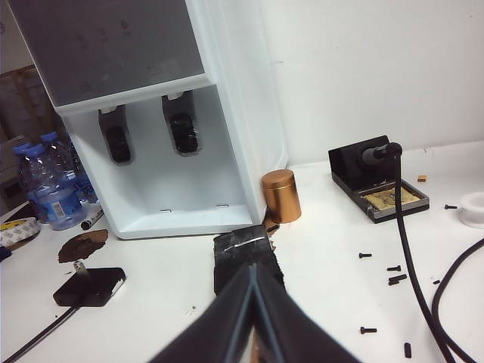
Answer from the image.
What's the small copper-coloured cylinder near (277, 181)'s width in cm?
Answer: 4.3 cm.
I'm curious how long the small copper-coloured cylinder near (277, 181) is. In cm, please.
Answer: 7.4 cm.
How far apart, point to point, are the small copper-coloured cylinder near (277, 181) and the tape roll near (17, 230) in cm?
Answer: 49.2 cm.
